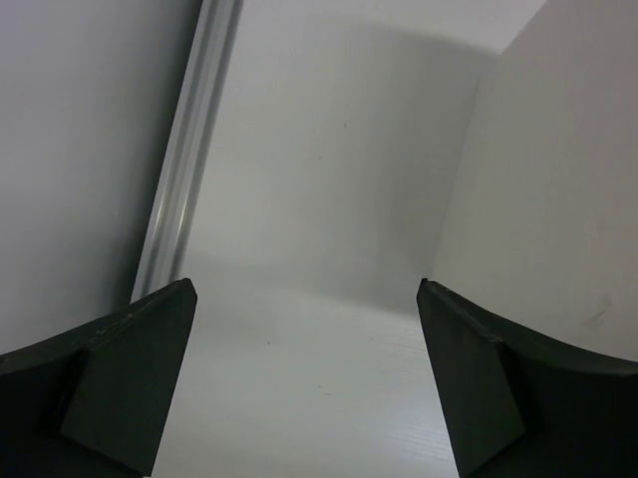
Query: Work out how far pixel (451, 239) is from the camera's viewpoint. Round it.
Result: ~40 cm
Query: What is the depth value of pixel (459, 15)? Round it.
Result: ~43 cm
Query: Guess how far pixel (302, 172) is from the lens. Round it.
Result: ~42 cm
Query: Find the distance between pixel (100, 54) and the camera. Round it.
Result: ~37 cm
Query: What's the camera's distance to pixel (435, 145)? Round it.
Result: ~42 cm
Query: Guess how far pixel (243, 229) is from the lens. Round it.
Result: ~42 cm
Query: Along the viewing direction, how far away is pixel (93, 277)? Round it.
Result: ~42 cm
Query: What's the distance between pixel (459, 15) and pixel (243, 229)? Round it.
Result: ~34 cm
